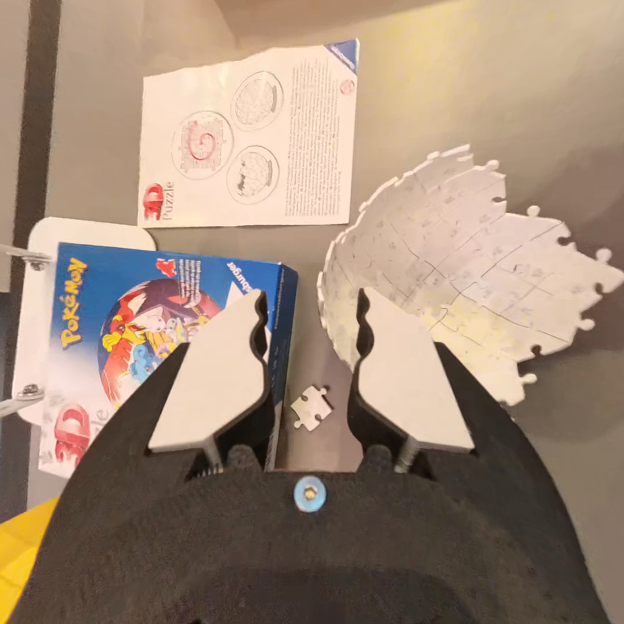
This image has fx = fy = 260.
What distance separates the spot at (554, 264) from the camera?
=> Close to 0.143 m.
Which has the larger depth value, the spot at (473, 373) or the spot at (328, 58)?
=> Probably the spot at (328, 58).
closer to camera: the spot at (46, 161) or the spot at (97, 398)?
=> The spot at (97, 398) is nearer.
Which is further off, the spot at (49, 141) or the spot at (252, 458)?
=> Probably the spot at (49, 141).
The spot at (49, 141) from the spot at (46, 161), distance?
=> It comes to 0.023 m.
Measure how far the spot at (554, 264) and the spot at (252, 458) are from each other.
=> About 0.178 m, straight-line.
